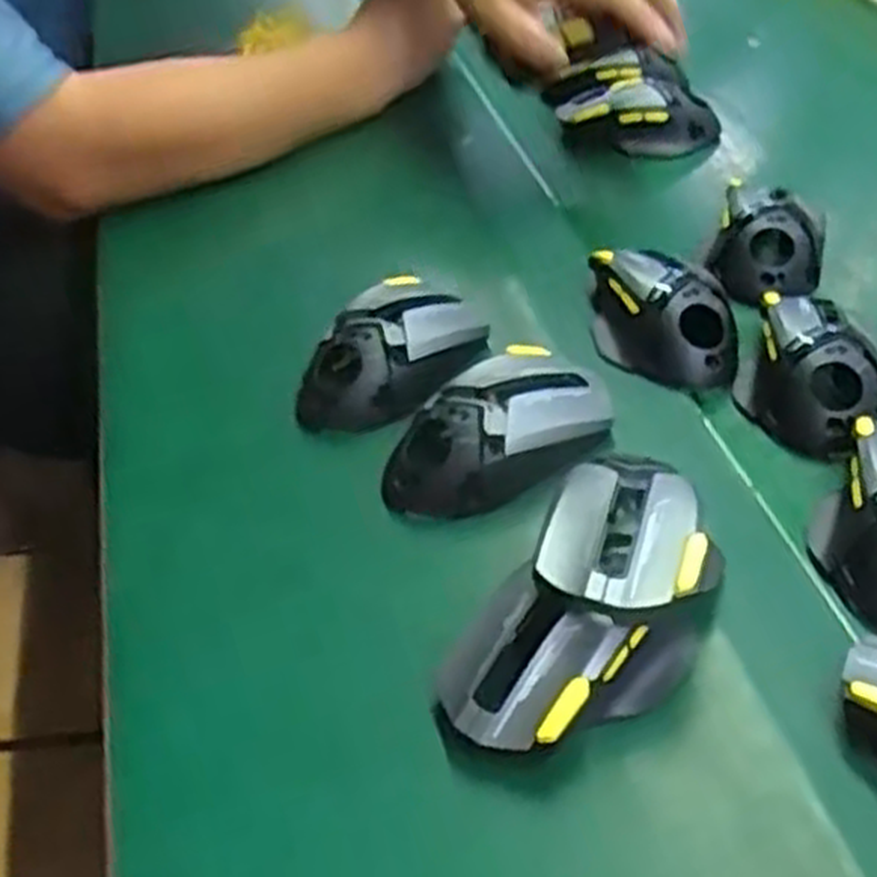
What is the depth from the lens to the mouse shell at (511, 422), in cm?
51.2
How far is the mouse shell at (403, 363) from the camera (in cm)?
57.0
